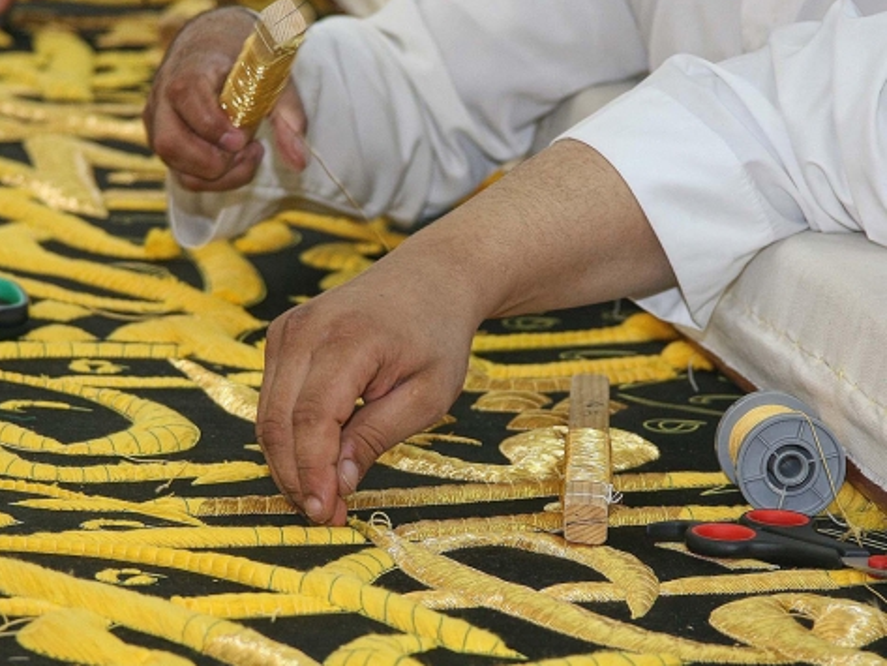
The yellow thread spool at pixel (265,64) from the spool of gold thread at pixel (587,462), distance (m)? Roughly is fine. Digits only. 0.3
Is the spool of gold thread at pixel (587,462) small enough across to fit a 0.05 metres opening? True or false? true
Estimate the distance between the camera and the spool of gold thread at pixel (587,462). (in m) Roughly is fine. Digits only. 1.3
How much does the spool of gold thread at pixel (587,462) measure along its longest side (m)? Roughly is fine. Digits only. 0.1
How far off is the yellow thread spool at pixel (265,64) from whoever took this picture (m)? Roughly is fine. Digits only. 1.4
